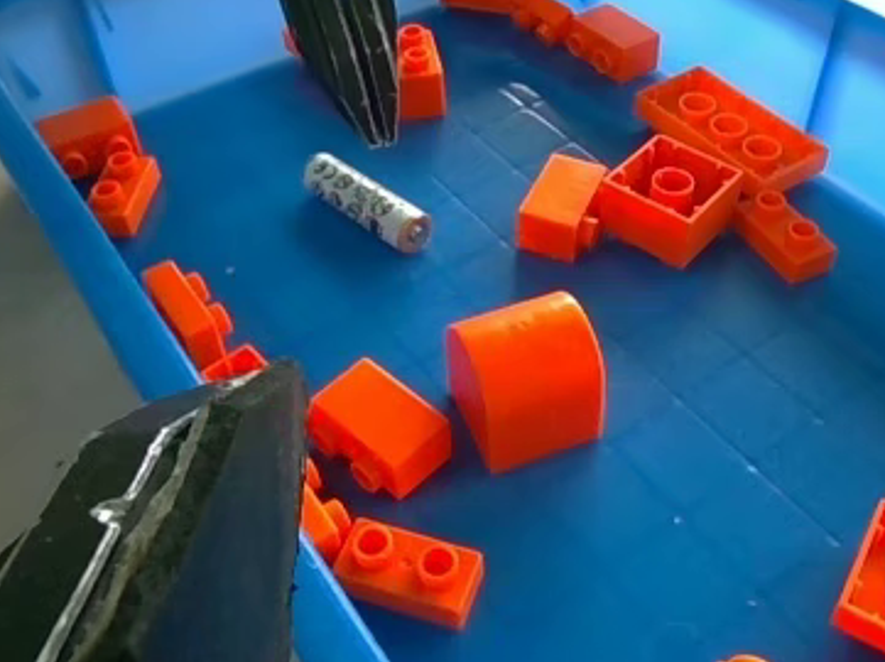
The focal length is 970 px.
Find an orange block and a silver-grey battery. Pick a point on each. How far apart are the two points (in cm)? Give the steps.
Orange block: at (393, 567), depth ≈ 20.6 cm
Silver-grey battery: at (381, 212), depth ≈ 28.7 cm
Difference in the image plane ≈ 8.3 cm
Depth difference = 28.7 − 20.6 = 8.1 cm
Distance = √(difference in the image plane² + depth difference²) = √(8.3² + 8.1²) = 11.6 cm
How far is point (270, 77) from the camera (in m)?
0.36
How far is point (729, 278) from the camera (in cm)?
28.0
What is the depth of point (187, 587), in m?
0.07
